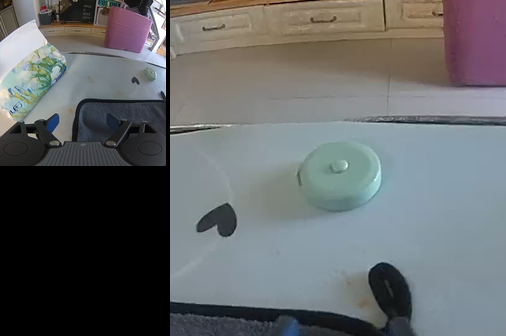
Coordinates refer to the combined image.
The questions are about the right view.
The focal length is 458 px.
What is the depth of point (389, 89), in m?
1.58
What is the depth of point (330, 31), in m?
1.78
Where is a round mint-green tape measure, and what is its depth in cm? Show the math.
Location: (341, 178)
Opposite edges: (298, 181), (381, 171)
Span in pixels = √((381 − 298)² + (181 − 171)²) = 84 px
Actual span ≈ 5.2 cm
Depth = focal length × actual span ÷ span in pixels = 458 × 5.2 ÷ 84 = 28.4 cm
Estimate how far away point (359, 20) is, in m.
1.72
